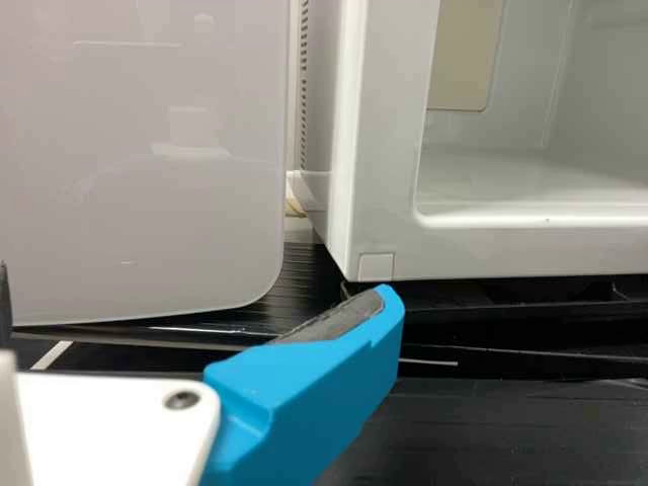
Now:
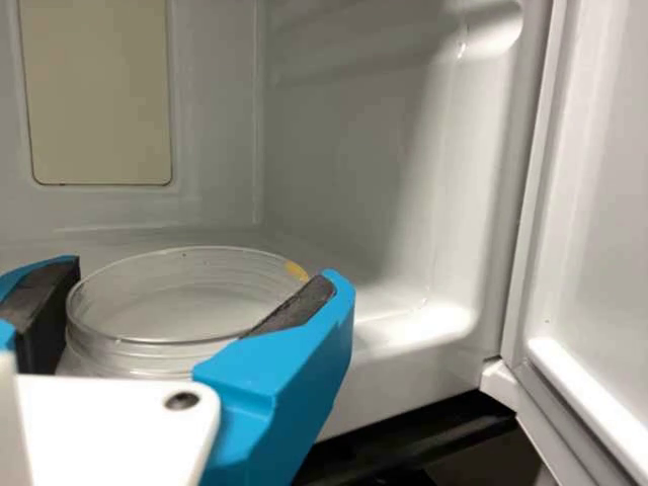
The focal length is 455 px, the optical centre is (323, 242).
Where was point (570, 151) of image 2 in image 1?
out of view
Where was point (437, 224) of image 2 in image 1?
out of view
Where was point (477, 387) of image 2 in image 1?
out of view
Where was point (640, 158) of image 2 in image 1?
out of view
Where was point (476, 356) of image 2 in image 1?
out of view
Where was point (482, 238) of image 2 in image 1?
out of view
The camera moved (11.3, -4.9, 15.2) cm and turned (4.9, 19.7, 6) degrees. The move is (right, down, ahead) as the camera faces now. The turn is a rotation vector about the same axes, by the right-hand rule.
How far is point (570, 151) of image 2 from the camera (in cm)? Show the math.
In image 1: out of view, so can't triangulate
Depth ≈ 17.6 cm
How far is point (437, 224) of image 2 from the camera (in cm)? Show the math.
In image 1: out of view, so can't triangulate
Depth ≈ 22.9 cm
